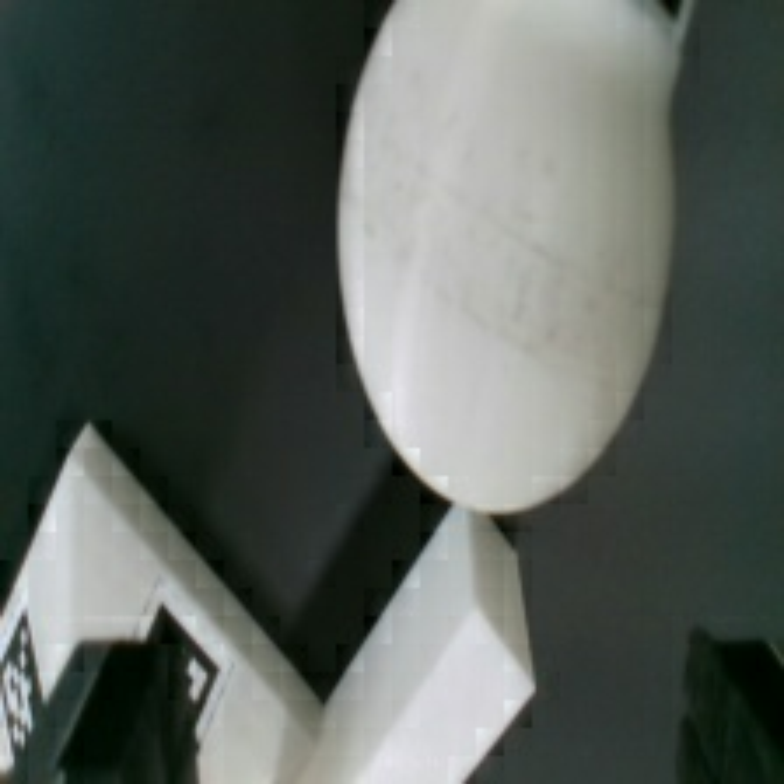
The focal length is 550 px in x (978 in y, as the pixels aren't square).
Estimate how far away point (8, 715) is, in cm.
16.0
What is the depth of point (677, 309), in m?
0.142
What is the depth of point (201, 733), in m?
0.161
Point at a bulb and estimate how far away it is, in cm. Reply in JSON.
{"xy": [505, 225], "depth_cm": 7.8}
